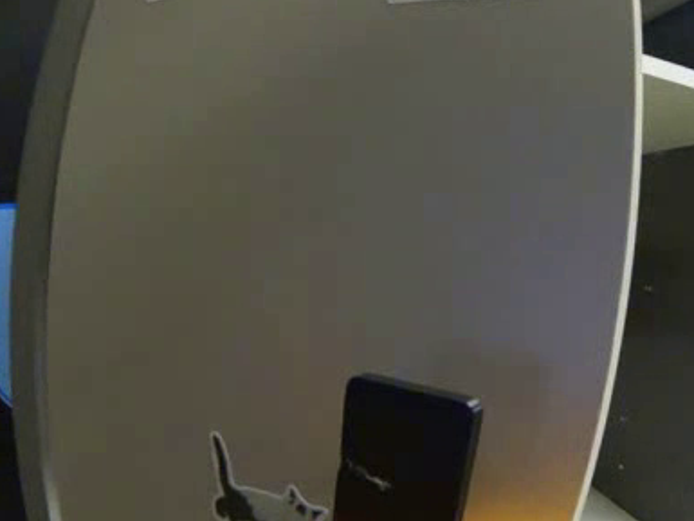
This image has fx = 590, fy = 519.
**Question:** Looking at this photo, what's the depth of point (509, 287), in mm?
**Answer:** 130

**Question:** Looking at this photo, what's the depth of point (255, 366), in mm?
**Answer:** 162

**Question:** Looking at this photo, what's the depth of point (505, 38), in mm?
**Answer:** 132

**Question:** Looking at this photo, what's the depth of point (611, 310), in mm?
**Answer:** 120

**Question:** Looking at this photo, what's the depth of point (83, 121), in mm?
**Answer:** 193

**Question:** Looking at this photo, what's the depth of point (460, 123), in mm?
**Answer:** 137

